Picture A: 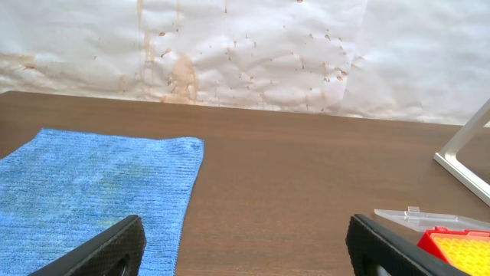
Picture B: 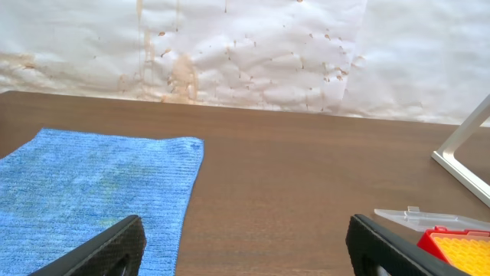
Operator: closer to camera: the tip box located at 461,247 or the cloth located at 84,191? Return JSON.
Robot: {"estimate": "tip box"}
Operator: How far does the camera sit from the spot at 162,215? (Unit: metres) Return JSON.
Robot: {"estimate_m": 0.307}
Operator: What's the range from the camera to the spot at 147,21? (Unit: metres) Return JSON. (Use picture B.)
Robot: {"estimate_m": 0.532}
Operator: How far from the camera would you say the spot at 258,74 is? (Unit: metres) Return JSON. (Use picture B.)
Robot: {"estimate_m": 0.584}
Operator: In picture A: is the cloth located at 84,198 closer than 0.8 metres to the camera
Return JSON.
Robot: {"estimate": true}
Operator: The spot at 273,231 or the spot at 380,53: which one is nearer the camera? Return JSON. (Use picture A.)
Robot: {"estimate": "spot at 273,231"}
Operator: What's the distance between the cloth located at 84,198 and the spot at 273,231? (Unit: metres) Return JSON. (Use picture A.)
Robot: {"estimate_m": 0.244}
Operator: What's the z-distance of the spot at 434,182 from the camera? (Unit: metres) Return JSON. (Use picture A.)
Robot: {"estimate_m": 0.418}
